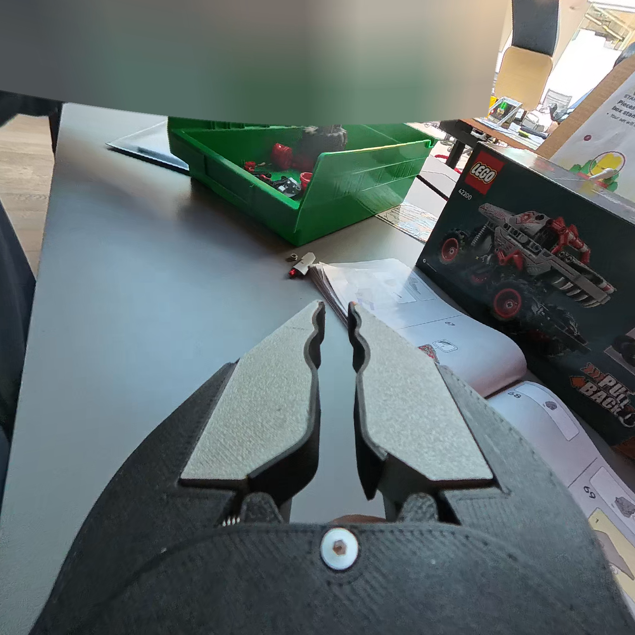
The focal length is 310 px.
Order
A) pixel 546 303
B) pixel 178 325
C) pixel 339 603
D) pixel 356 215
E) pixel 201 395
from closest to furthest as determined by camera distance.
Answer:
1. pixel 339 603
2. pixel 201 395
3. pixel 178 325
4. pixel 546 303
5. pixel 356 215

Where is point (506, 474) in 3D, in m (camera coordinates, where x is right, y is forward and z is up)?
(0.040, 0.061, -0.033)

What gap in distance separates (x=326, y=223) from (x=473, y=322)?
0.194 meters

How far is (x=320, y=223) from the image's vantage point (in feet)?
1.168

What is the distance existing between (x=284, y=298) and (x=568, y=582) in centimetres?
26.1

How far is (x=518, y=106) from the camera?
1.733 meters

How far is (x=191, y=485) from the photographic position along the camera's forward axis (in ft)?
0.208

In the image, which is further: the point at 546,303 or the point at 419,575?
the point at 546,303

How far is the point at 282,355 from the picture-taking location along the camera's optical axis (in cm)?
10.0

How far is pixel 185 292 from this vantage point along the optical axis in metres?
0.269

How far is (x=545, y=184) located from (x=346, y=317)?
0.197 m

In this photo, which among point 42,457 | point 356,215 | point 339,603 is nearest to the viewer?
point 339,603

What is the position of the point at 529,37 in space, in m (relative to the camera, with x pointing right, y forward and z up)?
(1.074, 1.577, 1.403)

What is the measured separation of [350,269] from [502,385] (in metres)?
0.184

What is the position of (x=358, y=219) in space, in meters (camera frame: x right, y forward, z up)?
(0.057, 0.428, 0.132)

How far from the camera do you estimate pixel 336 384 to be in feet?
0.755

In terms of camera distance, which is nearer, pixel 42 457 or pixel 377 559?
pixel 377 559

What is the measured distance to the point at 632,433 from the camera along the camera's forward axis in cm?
21.9

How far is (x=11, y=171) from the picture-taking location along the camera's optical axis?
1745 millimetres

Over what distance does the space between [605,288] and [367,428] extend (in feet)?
0.866

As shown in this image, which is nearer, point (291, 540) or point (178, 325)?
point (291, 540)

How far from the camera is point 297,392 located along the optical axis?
3.35 inches

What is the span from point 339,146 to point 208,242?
0.910ft
